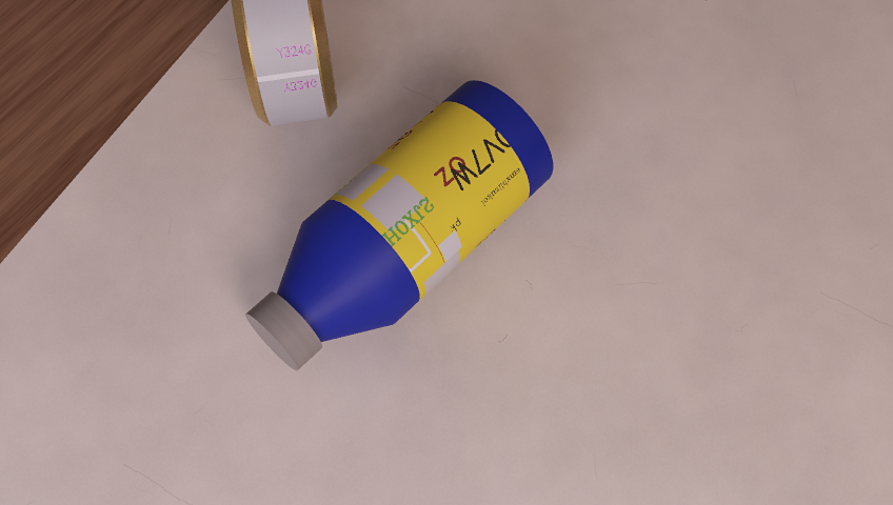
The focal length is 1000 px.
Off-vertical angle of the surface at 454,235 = 31 degrees
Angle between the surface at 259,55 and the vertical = 36 degrees
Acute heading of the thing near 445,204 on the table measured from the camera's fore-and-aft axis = 44 degrees
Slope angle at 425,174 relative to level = 3 degrees
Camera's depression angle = 64 degrees
